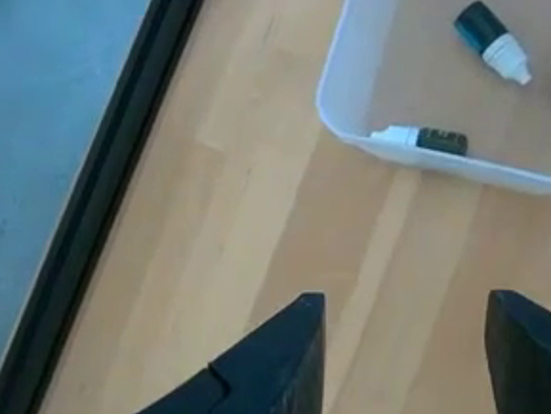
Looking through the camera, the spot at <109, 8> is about 143.8 centimetres away.
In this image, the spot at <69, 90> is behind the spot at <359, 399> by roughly 112.7 centimetres.
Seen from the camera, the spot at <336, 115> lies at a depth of 30.8 centimetres.
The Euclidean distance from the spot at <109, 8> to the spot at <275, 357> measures 148.4 centimetres.
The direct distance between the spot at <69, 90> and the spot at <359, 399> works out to 128.4 centimetres.
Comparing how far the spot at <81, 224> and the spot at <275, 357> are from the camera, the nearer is the spot at <275, 357>.
